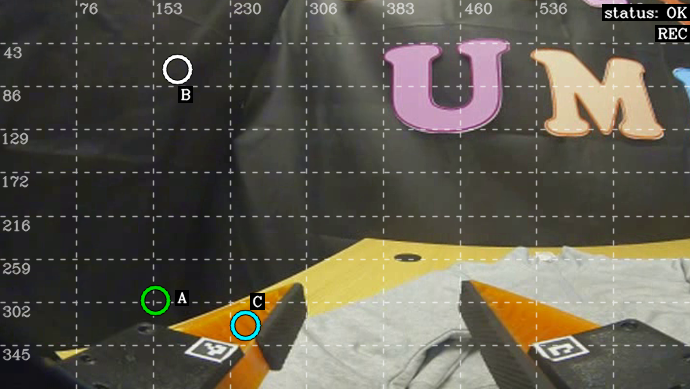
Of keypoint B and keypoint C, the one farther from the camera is keypoint B.
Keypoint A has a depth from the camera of 23 inches.
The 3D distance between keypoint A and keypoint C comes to 27 inches.
